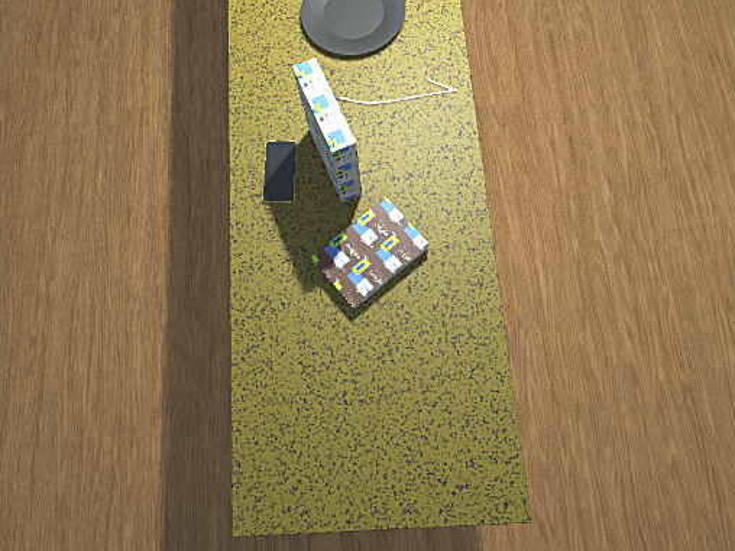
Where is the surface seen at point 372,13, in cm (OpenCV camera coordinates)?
(1.2, -67.0, 152.7)

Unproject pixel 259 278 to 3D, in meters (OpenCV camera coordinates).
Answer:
(-0.247, 0.006, 1.363)

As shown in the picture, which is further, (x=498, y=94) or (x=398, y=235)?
(x=498, y=94)

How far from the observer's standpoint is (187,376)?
2.23m

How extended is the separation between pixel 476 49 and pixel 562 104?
1.390 ft

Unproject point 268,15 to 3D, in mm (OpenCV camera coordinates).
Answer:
(-259, -680, 1544)

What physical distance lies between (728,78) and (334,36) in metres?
1.79

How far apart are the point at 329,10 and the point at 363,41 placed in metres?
0.13

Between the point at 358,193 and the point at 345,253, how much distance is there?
0.15 metres

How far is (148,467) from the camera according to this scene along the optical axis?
2.15 metres

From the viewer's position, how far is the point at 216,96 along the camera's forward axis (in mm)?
2530

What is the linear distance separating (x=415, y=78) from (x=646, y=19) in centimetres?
159.2

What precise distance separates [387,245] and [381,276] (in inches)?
2.92

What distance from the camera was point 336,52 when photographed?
1.49m

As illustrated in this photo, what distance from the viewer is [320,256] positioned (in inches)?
52.61

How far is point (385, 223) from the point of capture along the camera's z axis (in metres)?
1.35

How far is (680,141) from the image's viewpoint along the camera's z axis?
7.860 ft

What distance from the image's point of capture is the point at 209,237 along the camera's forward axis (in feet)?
7.76

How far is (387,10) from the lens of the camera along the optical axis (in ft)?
5.00
